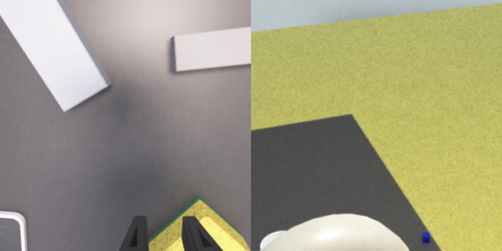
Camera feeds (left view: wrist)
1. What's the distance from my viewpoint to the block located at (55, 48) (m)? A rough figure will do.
~0.18 m
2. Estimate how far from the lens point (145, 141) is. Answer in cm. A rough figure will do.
~23 cm
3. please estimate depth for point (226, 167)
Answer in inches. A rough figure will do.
~9 in
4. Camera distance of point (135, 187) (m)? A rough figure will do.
~0.24 m
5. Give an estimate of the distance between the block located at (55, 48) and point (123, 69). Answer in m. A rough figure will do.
~0.06 m
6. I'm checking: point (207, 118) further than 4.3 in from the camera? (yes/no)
yes
